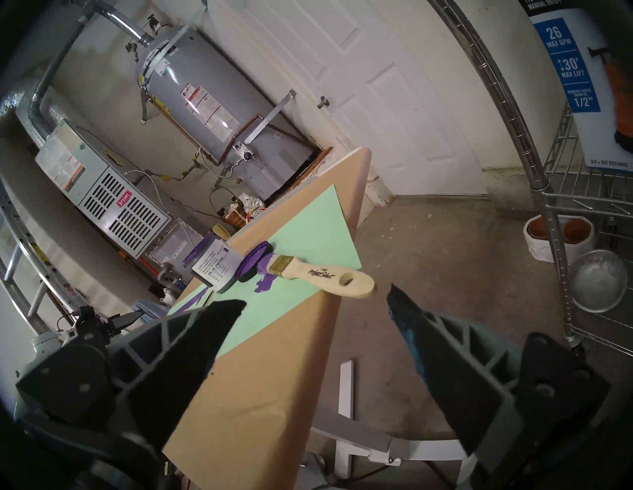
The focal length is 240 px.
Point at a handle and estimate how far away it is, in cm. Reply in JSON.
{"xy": [344, 281], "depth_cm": 16.0}
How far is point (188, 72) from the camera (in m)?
1.480
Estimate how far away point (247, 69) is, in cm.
167.6
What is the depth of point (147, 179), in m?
1.496
